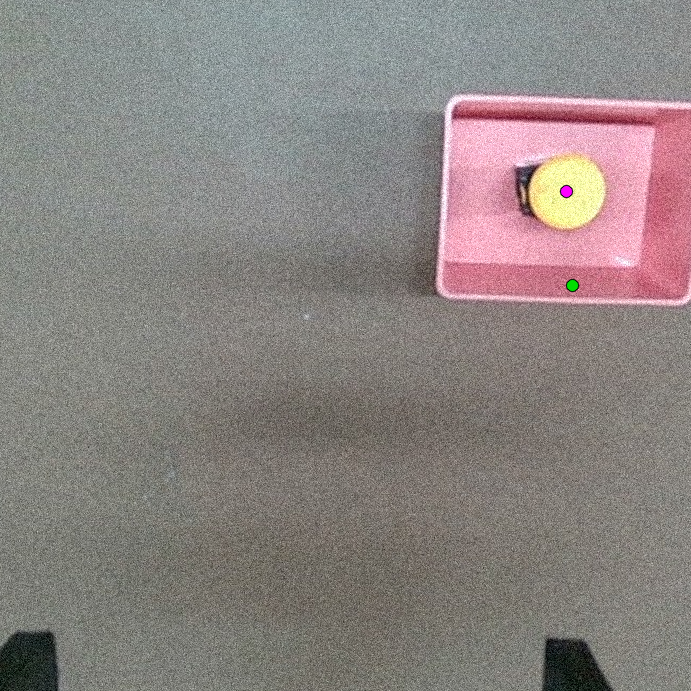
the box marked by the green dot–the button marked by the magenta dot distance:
3.0 inches.
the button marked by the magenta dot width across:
1.6 inches.
